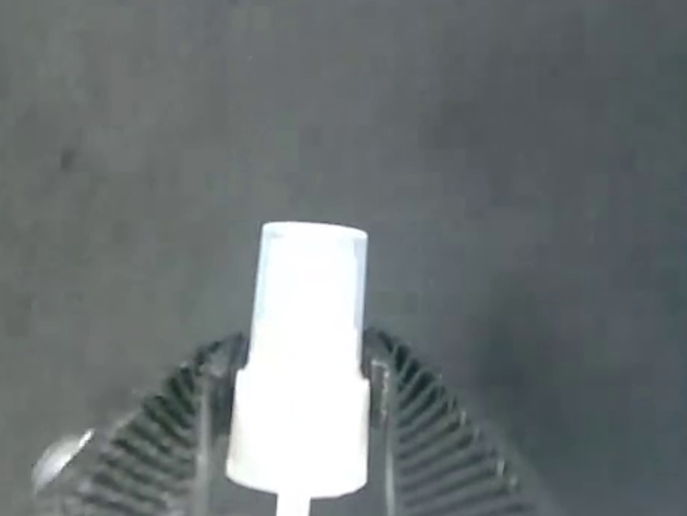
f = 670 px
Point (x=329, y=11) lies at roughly 21.1 cm from the camera.
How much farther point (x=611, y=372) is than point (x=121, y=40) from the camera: 3.3 cm.
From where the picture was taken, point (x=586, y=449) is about 23.8 cm away.
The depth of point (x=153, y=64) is 20.6 cm.
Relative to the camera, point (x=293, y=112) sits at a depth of 21.2 cm.
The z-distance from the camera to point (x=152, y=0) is 20.5 cm.
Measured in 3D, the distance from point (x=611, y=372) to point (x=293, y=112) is 14.1 cm.
